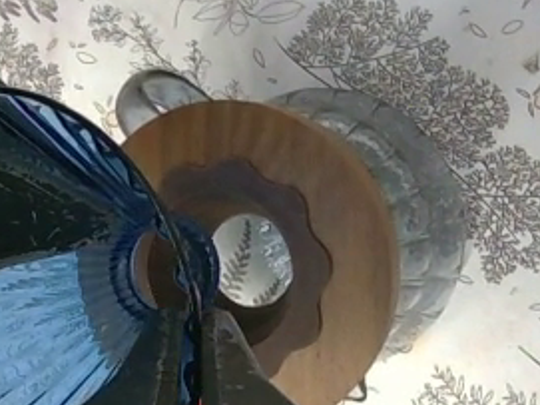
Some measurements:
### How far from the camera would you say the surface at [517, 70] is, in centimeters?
Approximately 29.8 cm

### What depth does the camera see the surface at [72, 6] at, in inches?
Approximately 14.4 in

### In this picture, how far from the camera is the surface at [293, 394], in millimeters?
Approximately 222 mm

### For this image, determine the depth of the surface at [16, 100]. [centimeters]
Approximately 16.0 cm

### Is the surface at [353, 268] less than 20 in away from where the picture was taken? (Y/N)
Y

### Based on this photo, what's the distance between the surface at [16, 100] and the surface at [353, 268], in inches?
Approximately 3.9 in

